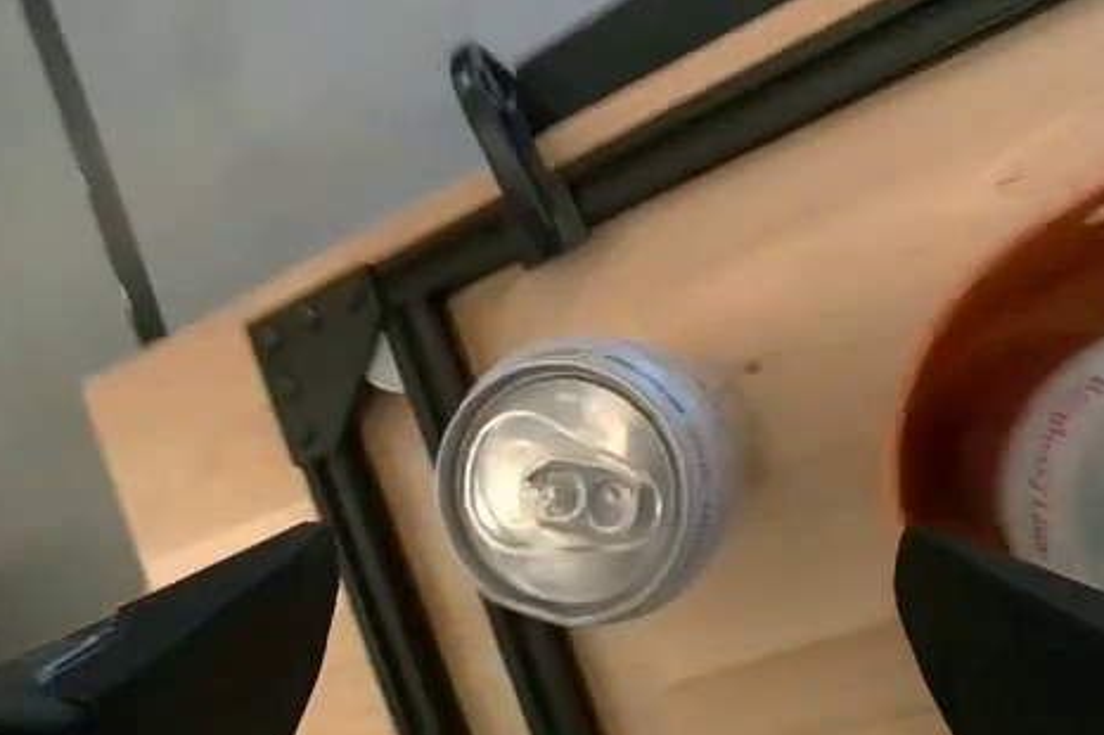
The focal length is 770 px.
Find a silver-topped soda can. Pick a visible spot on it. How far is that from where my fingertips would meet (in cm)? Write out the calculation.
Where the fingertips would meet: pixel (594, 564), depth: about 11.0 cm
Silver-topped soda can: pixel (583, 480), depth: about 14.4 cm
Ahead = object depth - fingertip depth = 14.4 - 11.0 = 3.4 cm
Right of the fingertips: about 0.1 cm
Down from the fingertips: about -1.0 cm
Distance = sqrt(ahead^2 + right^2 + down^2) = sqrt(3.4^2 + 0.1^2 + (-1.0)^2) = 3.5 cm
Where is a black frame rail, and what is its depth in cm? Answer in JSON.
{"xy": [446, 705], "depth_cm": 30.4}
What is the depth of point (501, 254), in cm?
27.6
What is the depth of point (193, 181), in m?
1.331
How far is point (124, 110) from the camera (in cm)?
137.0
